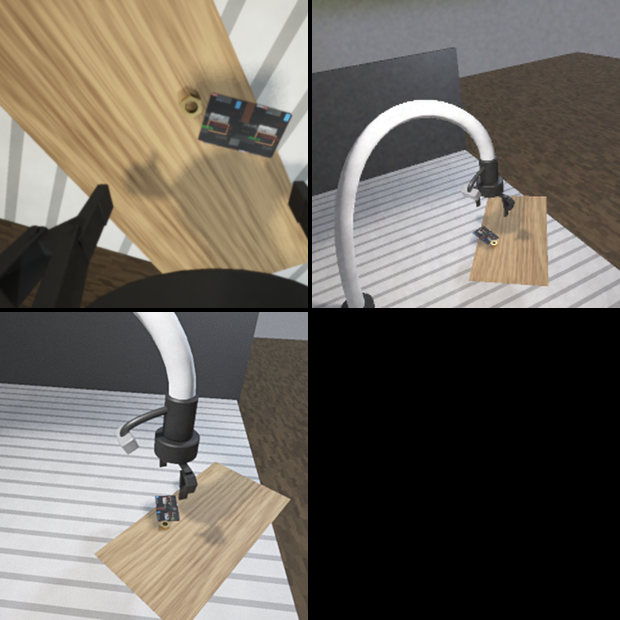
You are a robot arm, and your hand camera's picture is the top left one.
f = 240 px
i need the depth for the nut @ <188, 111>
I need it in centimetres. Somewhere near 23.6 centimetres.
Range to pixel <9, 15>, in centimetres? Roughly 22.8 centimetres.
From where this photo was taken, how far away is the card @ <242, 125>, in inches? The card @ <242, 125> sits about 9.4 inches away.
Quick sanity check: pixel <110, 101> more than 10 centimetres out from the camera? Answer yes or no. yes
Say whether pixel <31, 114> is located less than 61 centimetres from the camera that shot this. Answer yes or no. yes
